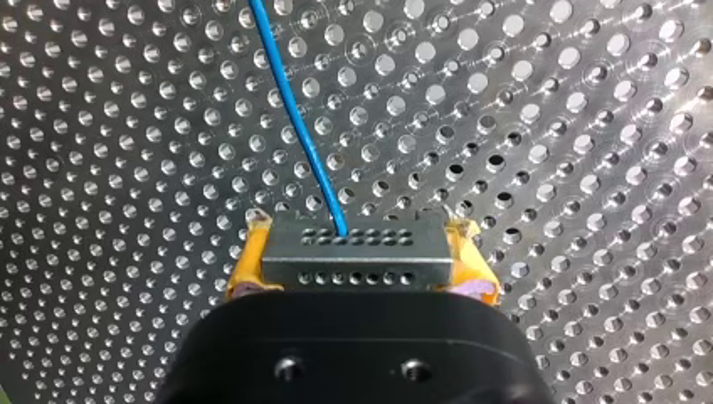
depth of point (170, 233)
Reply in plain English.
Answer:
Point (170, 233) is at a depth of 318 millimetres.
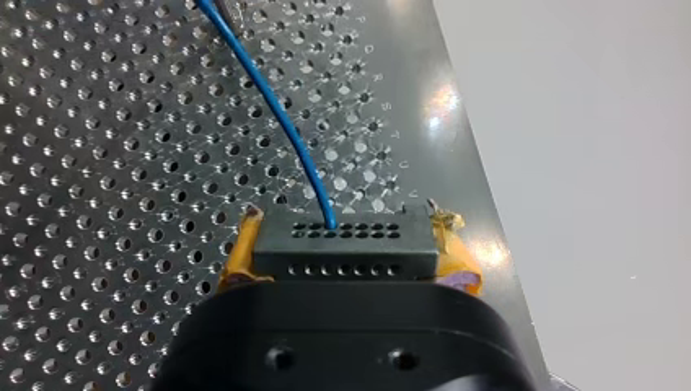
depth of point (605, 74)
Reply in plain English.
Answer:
Point (605, 74) is at a depth of 341 millimetres.
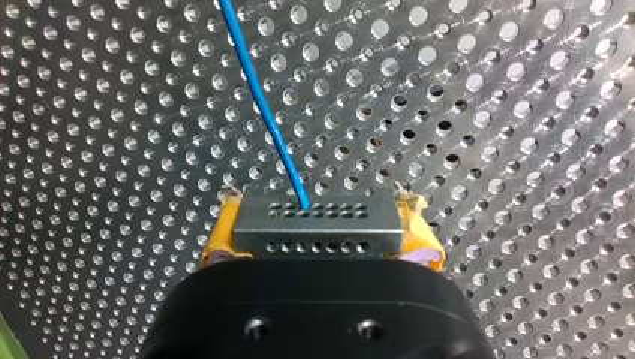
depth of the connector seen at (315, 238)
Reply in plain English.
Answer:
The connector seen at (315, 238) is at a depth of 110 millimetres.
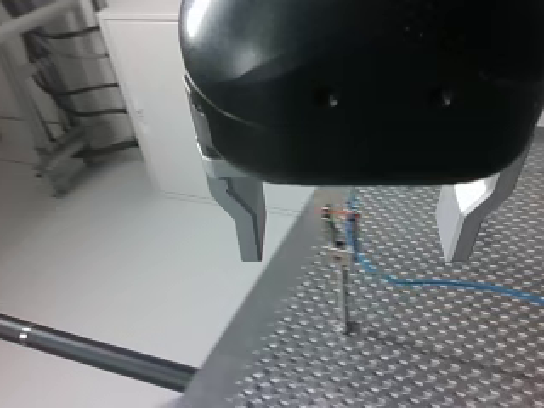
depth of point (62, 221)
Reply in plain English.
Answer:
Point (62, 221) is at a depth of 2081 millimetres.
